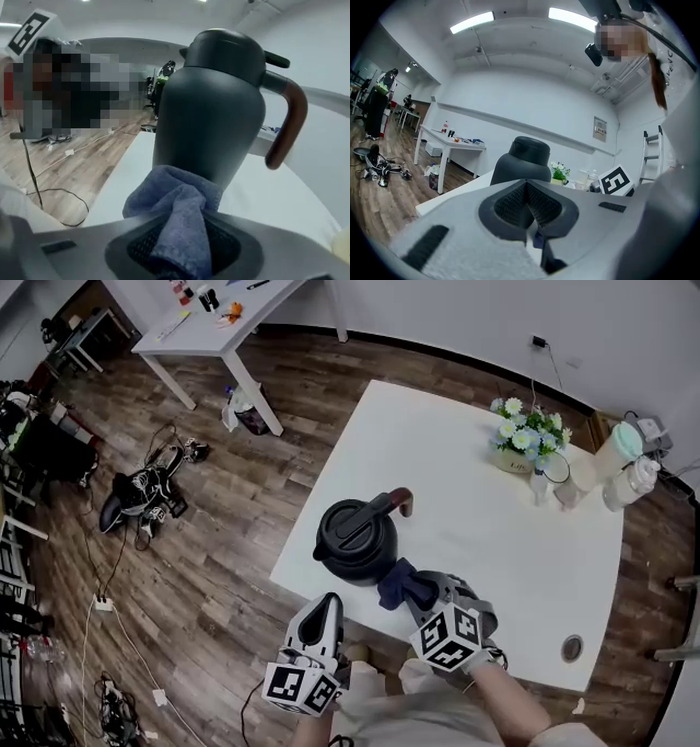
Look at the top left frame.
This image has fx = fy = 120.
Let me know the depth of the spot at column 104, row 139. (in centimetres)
181.5 centimetres
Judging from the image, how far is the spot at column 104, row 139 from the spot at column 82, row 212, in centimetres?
129.3 centimetres
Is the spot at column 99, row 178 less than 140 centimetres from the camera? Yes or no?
yes
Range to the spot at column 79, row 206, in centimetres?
77.1 centimetres
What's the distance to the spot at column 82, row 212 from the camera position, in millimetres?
742 millimetres
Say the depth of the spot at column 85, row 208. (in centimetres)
77.4 centimetres
